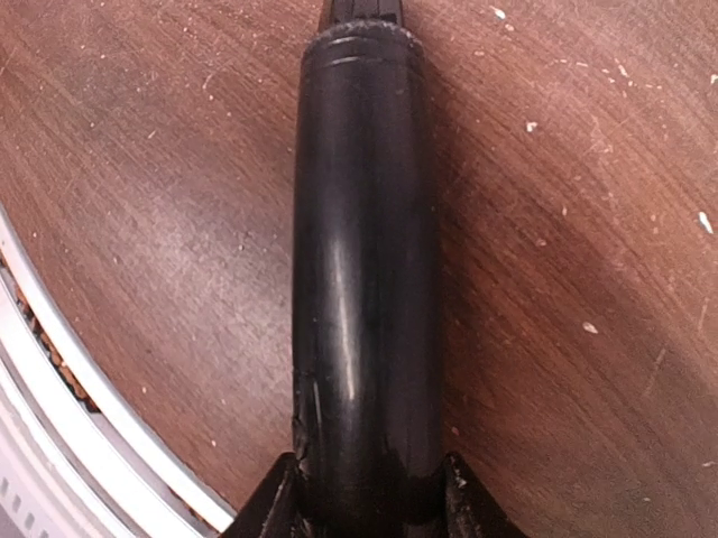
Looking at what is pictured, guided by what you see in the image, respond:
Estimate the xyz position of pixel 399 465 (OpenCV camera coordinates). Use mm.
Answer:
(7, 39, 68)

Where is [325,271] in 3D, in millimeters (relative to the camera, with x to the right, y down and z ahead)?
(-7, 1, 71)

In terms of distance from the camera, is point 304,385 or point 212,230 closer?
point 304,385

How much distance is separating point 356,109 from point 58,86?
0.15 m

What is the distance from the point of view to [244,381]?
0.345 feet

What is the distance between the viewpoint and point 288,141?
0.11 meters

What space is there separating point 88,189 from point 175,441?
9.5 cm

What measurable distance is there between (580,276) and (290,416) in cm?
9.5

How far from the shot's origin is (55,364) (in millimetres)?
112

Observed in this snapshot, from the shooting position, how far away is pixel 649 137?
3.97 inches

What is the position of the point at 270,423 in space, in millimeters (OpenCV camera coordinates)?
(-28, 46, 104)

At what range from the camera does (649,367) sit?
0.10 m

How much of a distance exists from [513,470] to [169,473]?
0.368 feet

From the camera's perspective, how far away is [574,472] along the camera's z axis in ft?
0.32

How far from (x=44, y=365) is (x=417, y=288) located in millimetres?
147

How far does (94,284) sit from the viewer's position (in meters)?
0.11

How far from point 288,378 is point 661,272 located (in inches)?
4.83

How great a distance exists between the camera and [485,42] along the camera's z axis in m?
0.11

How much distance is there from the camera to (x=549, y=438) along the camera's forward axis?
0.10 m

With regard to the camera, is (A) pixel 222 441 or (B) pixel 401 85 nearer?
(B) pixel 401 85

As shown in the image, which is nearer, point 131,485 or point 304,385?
point 304,385
